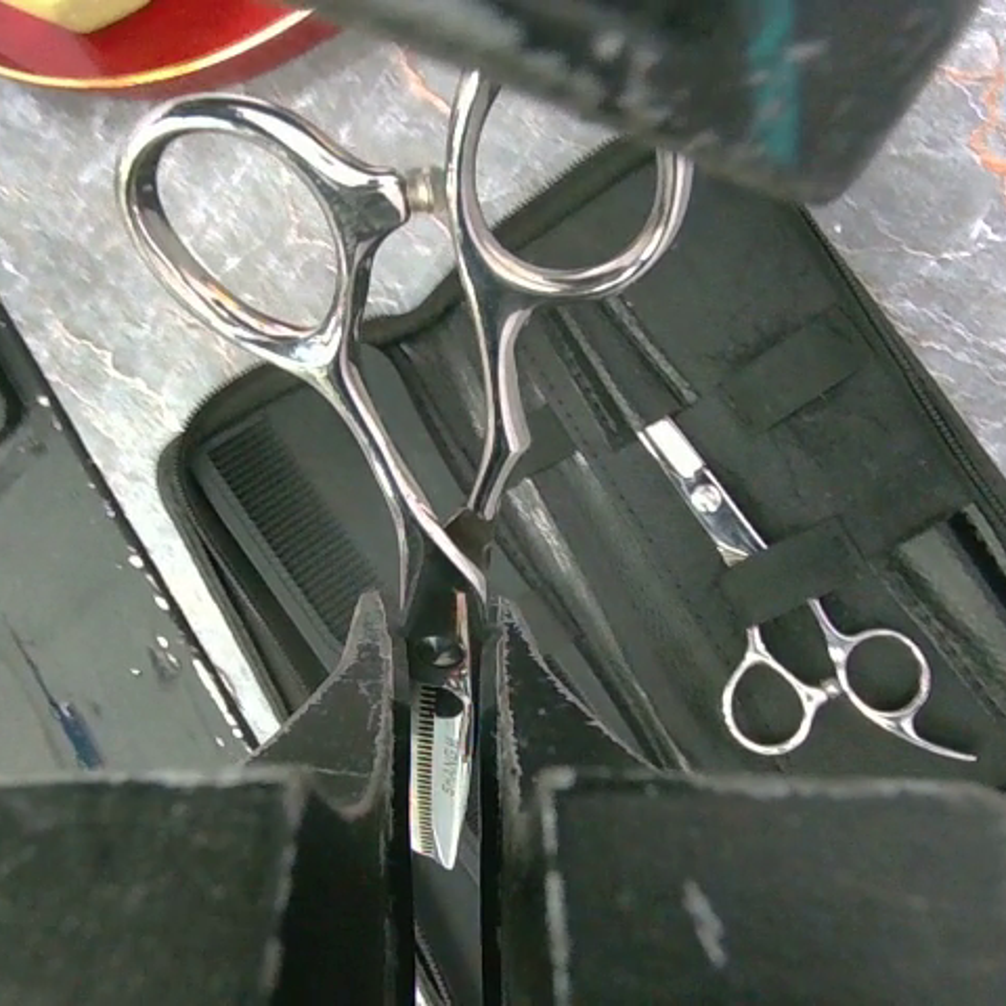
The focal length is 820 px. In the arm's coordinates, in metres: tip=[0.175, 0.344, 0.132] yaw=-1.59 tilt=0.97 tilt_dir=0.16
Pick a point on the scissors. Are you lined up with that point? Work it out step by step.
Scissors: at (367, 200)
Where the gripper would land if it went straight down: (543, 601)
Gap right in the picture ≈ -0.001 m
Gap up in the picture ≈ 0.062 m
Picture right, in the arm's axes = (cos(yaw), sin(yaw)) = (cos(-1.59), sin(-1.59)) = (-0.019, -1.000)
Picture up, in the arm's axes = (-sin(yaw), cos(yaw)) = (1.000, -0.019)
Move = gap right * picture right + gap up * picture up = -0.001 * (-0.019, -1.000) + 0.062 * (1.000, -0.019) = (0.062, 0.000) m
Goal = tip + move = (0.175, 0.344) + (0.062, 0.000) = (0.237, 0.344) m
Length of the move = sqrt(0.062^2 + 0.000^2) = 0.062 m
Lined up (within 0.02 m)? 0.062 >= 0.02, so no
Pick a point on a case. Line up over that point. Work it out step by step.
Case: at (753, 340)
Where the gripper would land if it went straight down: (543, 601)
Gap right in the picture ≈ 0.064 m
Gap up in the picture ≈ 0.075 m
Picture right, in the arm's axes = (cos(yaw), sin(yaw)) = (cos(-1.59), sin(-1.59)) = (-0.019, -1.000)
Picture up, in the arm's axes = (-sin(yaw), cos(yaw)) = (1.000, -0.019)
Move = gap right * picture right + gap up * picture up = 0.064 * (-0.019, -1.000) + 0.075 * (1.000, -0.019) = (0.074, -0.065) m
Goal = tip + move = (0.175, 0.344) + (0.074, -0.065) = (0.249, 0.279) m
Length of the move = sqrt(0.074^2 + (-0.065)^2) = 0.098 m
Already lined up (within 0.02 m)? 0.098 >= 0.02, so no
